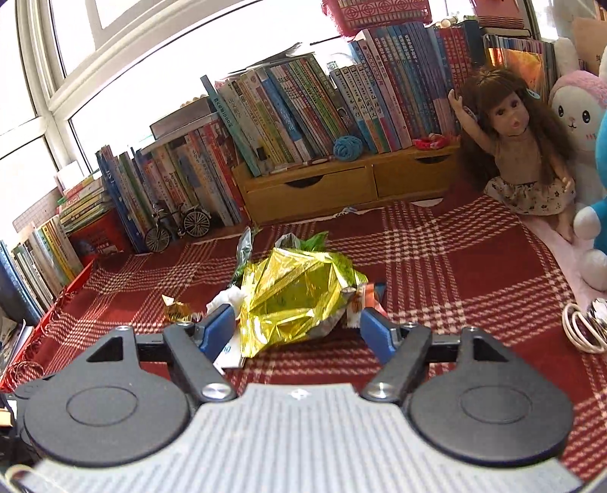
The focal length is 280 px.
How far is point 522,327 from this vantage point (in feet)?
0.677

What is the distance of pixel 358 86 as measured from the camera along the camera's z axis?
1.361 ft

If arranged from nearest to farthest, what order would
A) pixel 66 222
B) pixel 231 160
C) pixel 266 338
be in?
pixel 266 338
pixel 231 160
pixel 66 222

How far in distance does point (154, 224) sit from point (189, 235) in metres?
0.110

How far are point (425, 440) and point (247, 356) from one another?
0.266 m

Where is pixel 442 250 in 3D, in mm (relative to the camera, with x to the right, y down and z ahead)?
(188, 11, 341)

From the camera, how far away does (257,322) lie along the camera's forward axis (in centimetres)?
29.7

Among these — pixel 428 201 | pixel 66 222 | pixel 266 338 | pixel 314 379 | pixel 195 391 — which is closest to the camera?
pixel 195 391

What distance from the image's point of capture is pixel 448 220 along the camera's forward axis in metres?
0.368

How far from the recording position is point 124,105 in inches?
26.48

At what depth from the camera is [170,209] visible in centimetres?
61.5

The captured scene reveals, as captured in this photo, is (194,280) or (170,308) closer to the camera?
(170,308)

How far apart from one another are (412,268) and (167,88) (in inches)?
29.21

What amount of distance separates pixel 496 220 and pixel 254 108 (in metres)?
0.468

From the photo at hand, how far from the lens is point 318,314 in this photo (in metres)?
0.273

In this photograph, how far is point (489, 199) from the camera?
0.341 metres

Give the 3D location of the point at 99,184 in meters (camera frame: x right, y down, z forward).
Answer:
(-0.494, -0.141, 0.559)

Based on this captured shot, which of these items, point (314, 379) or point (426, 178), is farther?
point (426, 178)

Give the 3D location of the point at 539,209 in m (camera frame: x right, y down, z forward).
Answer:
(0.359, -0.050, 0.311)

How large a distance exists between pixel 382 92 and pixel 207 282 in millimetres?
433

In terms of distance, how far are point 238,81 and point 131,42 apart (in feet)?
1.371

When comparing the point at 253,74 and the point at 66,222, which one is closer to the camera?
the point at 253,74

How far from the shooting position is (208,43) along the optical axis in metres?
0.550
